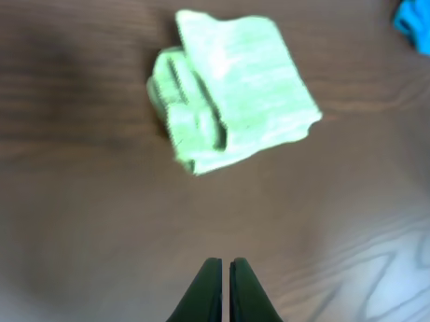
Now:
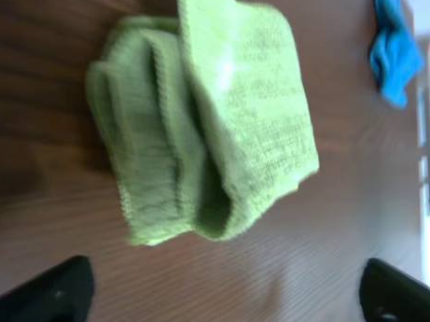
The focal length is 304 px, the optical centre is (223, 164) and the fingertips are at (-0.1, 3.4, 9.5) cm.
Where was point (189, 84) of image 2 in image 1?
[196, 74]
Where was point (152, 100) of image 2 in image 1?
[177, 87]
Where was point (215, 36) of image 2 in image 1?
[208, 45]
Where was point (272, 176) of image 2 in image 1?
[265, 119]
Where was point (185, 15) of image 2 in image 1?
[182, 38]
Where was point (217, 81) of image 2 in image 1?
[216, 70]
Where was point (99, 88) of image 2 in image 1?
[153, 89]
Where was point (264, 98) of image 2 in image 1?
[255, 74]
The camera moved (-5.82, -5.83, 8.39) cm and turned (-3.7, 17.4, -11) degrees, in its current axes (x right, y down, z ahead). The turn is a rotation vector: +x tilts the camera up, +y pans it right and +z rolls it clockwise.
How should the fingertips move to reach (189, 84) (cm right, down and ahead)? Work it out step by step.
In image 1: (196, 74)
Lens distortion: small
With the camera's turn undone = (196, 74) rotated by (3.7, -17.4, 11) degrees = (118, 32)
Parallax in x = 118 - 189 = -71 px
Pixels from centre = 118 - 223 = -105 px
Depth = (focal length * move right - pixels from centre * move ahead) / parallax = (304 * (-5.82) - (-105) * 8.39) / (-71) = (-1769.28 - (-880.95)) / (-71) = -888.33 / (-71) = 12.5 cm
Right of the camera = (x - centre x) * depth / focal length = (189 - 223) * 12.5 / 304 = -1.4 cm
Down from the camera = (y - centre y) * depth / focal length = (84 - 164) * 12.5 / 304 = -3.3 cm
Offset = (right, down, depth) - fingertips = (-1.4, -3.3, 12.5) - (-0.1, 3.4, 9.5) = (-1.3, -6.7, 3.0) cm
Is that point where the fingertips would close? no
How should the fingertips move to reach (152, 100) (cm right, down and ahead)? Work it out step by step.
In image 1: (177, 87)
Lens distortion: small
With the camera's turn undone = (177, 87) rotated by (3.7, -17.4, 11) degrees = (93, 40)
Parallax in y = 40 - 100 = -60 px
Pixels from centre = 40 - 164 = -124 px
Depth = (focal length * move down - pixels from centre * move ahead) / parallax = (304 * (-5.83) - (-124) * 8.39) / (-60) = (-1772.32 - (-1040.36)) / (-60) = -731.96 / (-60) = 12.2 cm
Right of the camera = (x - centre x) * depth / focal length = (152 - 223) * 12.2 / 304 = -2.8 cm
Down from the camera = (y - centre y) * depth / focal length = (100 - 164) * 12.2 / 304 = -2.6 cm
Offset = (right, down, depth) - fingertips = (-2.8, -2.6, 12.2) - (-0.1, 3.4, 9.5) = (-2.7, -6.0, 2.7) cm
Is that point where the fingertips would close? no
